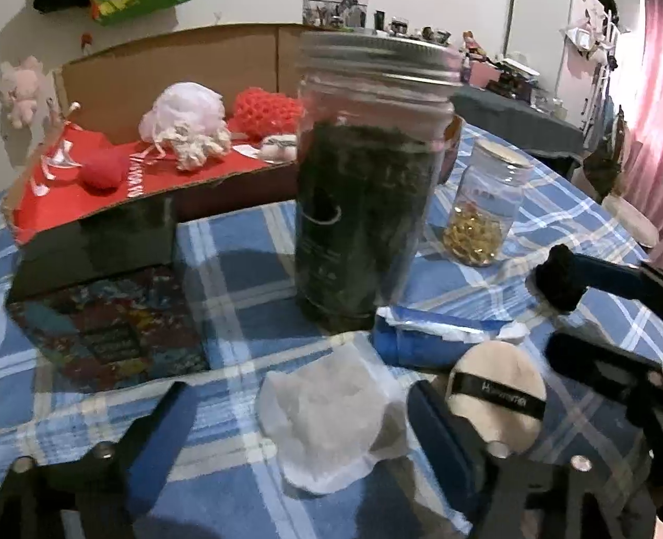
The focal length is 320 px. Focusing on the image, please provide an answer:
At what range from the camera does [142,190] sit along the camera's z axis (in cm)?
23.5

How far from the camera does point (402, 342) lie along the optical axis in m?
0.137

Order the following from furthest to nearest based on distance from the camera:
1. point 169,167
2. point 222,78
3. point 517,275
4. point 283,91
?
point 283,91 > point 222,78 > point 169,167 > point 517,275

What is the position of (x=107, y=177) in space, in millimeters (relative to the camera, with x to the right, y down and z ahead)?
(-191, -85, 220)

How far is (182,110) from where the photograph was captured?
28.1 centimetres

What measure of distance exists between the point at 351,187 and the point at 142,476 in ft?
0.355

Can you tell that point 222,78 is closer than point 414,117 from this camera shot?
No

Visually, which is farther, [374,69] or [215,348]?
[215,348]

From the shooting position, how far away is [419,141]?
3.84 inches

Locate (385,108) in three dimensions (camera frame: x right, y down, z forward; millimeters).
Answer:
(17, -49, 87)

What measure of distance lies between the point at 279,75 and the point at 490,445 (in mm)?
462

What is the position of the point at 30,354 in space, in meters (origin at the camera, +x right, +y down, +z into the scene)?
(-0.160, 0.042, 0.110)

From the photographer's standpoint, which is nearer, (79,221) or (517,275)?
(79,221)

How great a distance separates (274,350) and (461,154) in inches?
14.62

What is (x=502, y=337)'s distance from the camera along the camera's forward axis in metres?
0.135

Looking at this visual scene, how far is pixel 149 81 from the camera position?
0.990 feet

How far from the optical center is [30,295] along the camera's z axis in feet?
0.222

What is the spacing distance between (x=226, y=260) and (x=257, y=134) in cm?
20.9

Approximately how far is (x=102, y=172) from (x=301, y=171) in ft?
0.699

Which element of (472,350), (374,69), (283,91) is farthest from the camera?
(283,91)

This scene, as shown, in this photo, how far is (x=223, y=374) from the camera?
0.121m

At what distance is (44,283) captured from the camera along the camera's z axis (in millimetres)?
72

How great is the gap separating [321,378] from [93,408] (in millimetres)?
98
